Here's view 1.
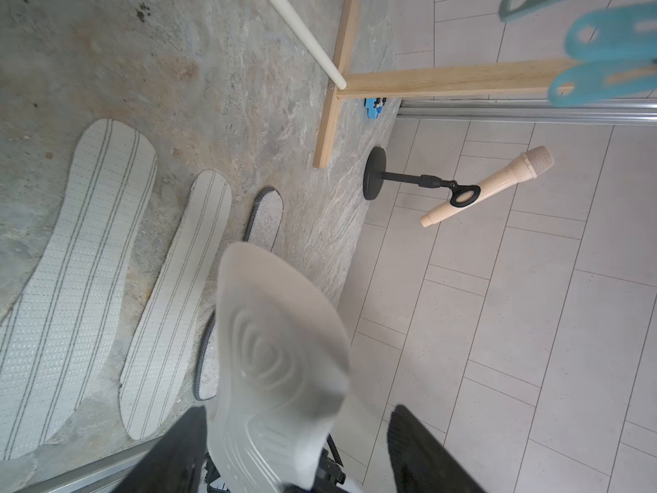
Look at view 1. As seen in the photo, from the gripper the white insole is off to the left.
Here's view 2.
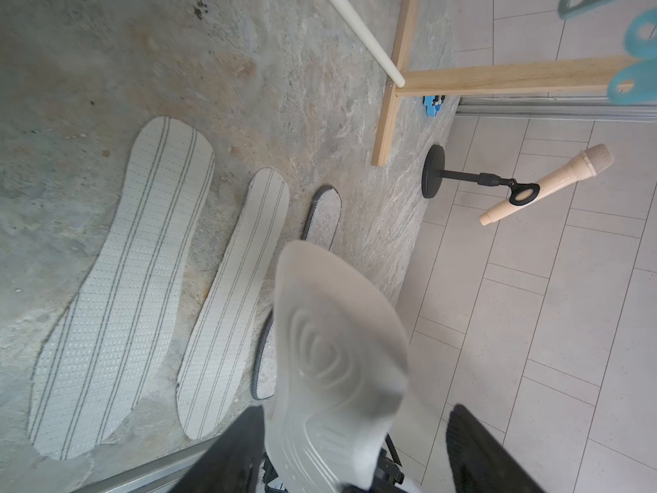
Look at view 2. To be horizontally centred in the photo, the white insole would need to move right.
